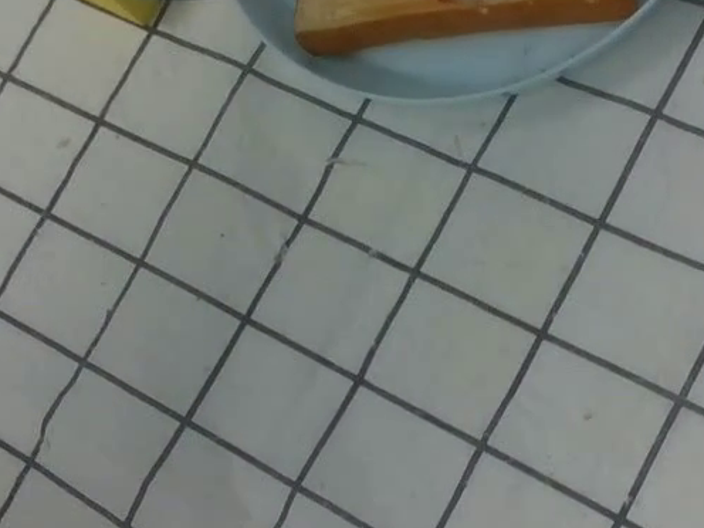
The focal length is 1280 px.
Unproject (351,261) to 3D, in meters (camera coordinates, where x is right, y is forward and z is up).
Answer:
(0.000, 0.435, 0.001)

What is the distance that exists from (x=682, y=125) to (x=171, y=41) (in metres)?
0.196

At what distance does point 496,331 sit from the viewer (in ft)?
1.341

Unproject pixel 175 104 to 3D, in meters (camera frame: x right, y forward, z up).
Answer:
(-0.065, 0.481, 0.059)

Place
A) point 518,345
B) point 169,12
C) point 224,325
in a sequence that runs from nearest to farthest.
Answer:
point 518,345 < point 224,325 < point 169,12

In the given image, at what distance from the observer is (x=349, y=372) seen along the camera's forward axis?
42.3 centimetres

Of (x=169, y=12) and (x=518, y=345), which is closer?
(x=518, y=345)

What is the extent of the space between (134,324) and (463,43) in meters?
0.151

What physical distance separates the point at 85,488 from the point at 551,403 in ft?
0.540

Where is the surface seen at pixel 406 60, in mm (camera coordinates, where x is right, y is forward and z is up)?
(19, 448, 71)

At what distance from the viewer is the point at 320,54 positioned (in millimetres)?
455

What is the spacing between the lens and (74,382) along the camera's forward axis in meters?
0.460

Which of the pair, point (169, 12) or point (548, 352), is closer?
point (548, 352)

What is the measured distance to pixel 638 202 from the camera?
40.5 centimetres

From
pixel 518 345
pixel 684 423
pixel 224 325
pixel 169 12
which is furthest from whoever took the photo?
pixel 169 12

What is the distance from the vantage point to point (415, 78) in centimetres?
44.4

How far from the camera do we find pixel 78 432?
45.3 cm

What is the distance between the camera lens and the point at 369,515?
1.329 ft

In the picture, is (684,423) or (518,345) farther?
(518,345)

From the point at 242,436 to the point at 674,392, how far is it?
0.143 meters

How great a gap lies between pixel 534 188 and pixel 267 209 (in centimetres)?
9.6

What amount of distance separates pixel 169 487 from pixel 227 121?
13.3 centimetres

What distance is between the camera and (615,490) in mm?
380
